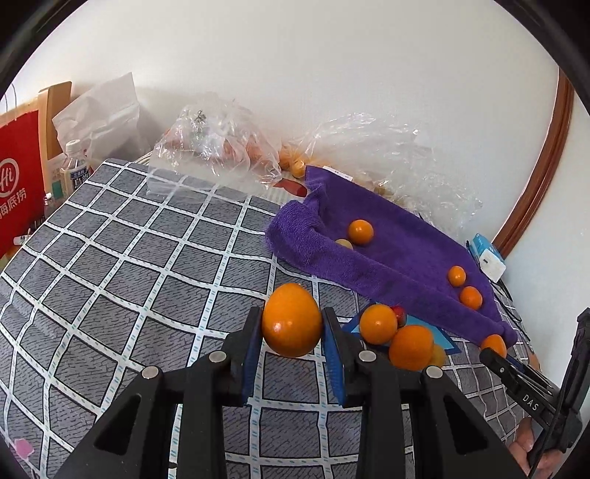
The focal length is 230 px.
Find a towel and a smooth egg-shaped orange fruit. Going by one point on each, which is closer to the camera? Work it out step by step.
Towel: at (387, 250), depth ≈ 29.0 cm
Smooth egg-shaped orange fruit: at (292, 319), depth ≈ 10.1 cm
Comparison: 10.1 < 29.0
Closer to the camera: smooth egg-shaped orange fruit
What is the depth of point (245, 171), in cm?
27.2
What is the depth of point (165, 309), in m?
0.14
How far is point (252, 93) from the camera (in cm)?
37.6
